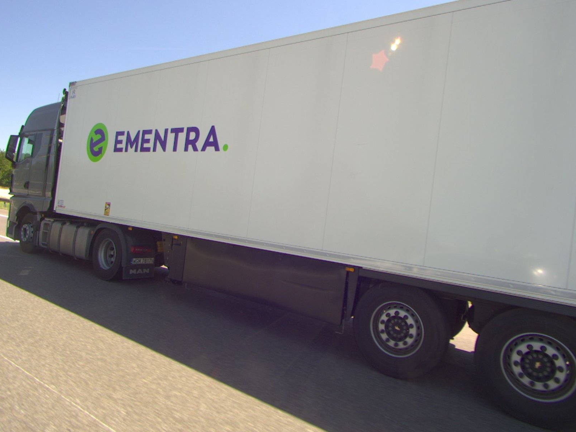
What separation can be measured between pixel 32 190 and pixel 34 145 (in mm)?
1081

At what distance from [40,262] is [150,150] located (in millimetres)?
4079

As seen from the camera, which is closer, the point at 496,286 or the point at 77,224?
the point at 496,286

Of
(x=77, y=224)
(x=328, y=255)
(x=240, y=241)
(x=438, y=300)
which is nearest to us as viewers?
(x=438, y=300)

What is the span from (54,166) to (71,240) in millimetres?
1781

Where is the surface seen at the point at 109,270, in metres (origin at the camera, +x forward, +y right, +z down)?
(7.64, -3.85, 1.14)

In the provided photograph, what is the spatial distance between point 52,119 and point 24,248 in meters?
3.53

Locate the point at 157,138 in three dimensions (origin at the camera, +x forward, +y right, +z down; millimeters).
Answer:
(6293, -2296, -1306)

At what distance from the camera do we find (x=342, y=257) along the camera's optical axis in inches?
165

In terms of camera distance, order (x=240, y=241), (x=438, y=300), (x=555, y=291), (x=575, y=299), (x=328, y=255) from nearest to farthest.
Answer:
(x=575, y=299)
(x=555, y=291)
(x=438, y=300)
(x=328, y=255)
(x=240, y=241)

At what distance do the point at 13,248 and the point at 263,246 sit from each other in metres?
8.40

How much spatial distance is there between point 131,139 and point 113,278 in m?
2.76

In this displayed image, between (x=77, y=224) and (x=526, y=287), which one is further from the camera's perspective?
(x=77, y=224)

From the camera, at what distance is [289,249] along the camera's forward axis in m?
4.60

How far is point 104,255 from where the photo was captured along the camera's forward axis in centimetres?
690

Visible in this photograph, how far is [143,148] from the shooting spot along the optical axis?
6480 mm

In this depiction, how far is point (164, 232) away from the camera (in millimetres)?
5978

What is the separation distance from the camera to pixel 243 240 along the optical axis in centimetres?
503

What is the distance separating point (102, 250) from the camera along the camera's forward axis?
7014 mm

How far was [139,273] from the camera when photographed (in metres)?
6.58

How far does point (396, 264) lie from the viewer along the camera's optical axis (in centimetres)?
389

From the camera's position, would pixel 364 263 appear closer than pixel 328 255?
Yes

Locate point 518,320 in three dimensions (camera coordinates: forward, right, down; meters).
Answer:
(4.78, 3.12, 1.37)
